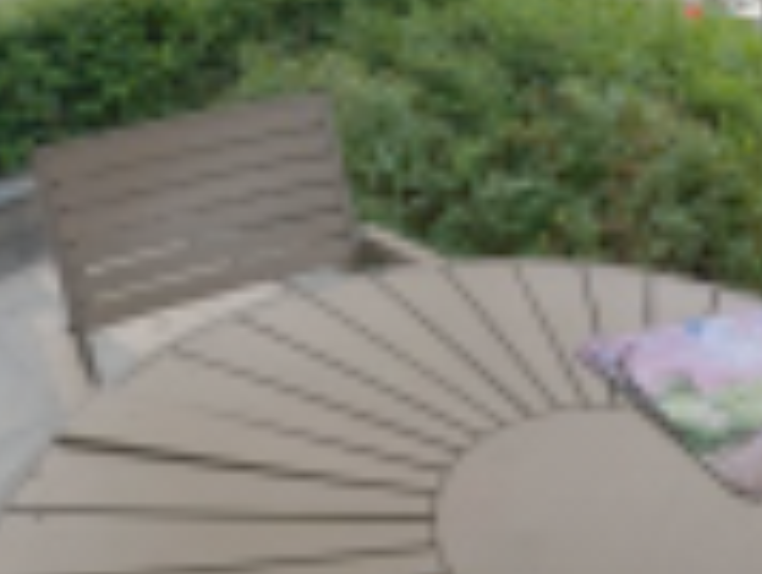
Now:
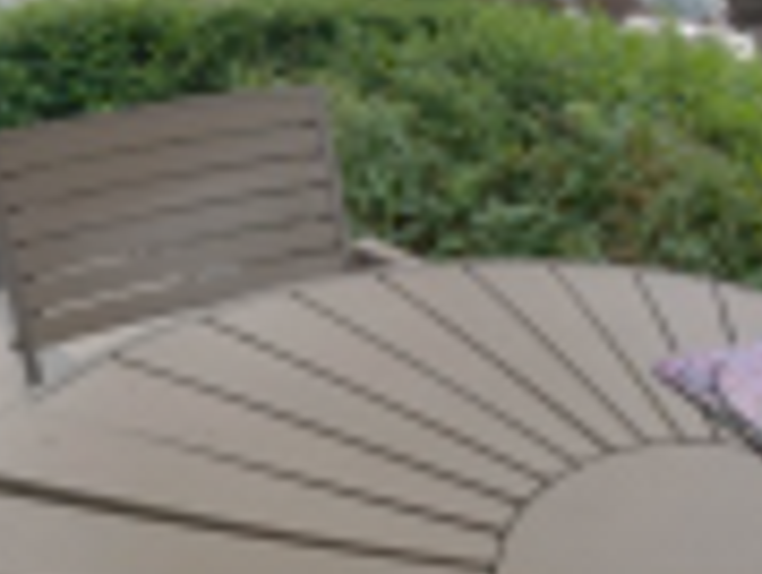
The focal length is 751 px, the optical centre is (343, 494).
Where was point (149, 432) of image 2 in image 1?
[204, 408]
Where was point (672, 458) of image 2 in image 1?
[574, 420]
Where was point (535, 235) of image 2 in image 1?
[533, 207]
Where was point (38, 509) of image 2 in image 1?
[132, 463]
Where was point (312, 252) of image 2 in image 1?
[326, 238]
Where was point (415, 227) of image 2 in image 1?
[422, 199]
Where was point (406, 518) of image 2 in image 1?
[380, 463]
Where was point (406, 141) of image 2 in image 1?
[412, 116]
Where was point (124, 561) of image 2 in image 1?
[195, 494]
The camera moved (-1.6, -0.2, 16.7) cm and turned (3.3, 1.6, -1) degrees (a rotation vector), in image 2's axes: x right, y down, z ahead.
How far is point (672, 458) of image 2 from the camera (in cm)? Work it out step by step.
In image 1: (574, 420)
Lens distortion: too large to triangulate
Estimated depth ~ 36.2 cm
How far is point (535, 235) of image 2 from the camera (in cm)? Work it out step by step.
In image 1: (533, 207)
Lens distortion: too large to triangulate
Estimated depth ~ 210.2 cm
